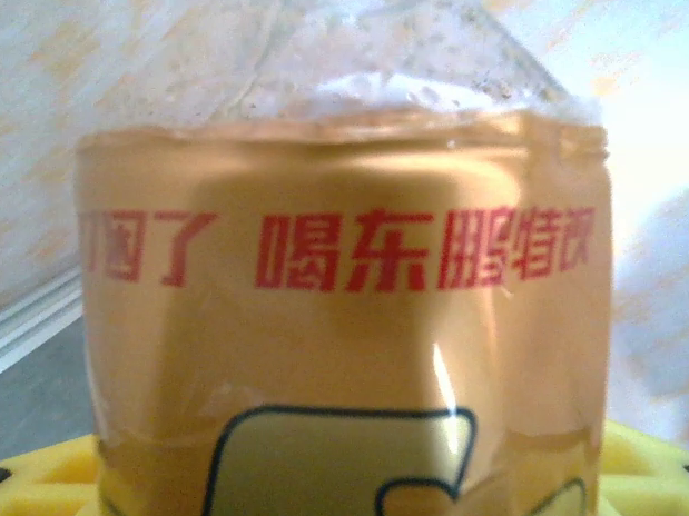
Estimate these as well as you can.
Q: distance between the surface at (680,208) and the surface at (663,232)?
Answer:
1.2 in.
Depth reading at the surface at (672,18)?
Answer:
15.6 in.
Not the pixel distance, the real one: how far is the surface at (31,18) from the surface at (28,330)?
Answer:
12.7 in.
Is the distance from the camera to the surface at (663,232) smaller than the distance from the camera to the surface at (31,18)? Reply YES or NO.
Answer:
NO.
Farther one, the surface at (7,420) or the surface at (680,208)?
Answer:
The surface at (680,208).
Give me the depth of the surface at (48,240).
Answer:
19.3 in.
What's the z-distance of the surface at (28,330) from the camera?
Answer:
18.2 in.
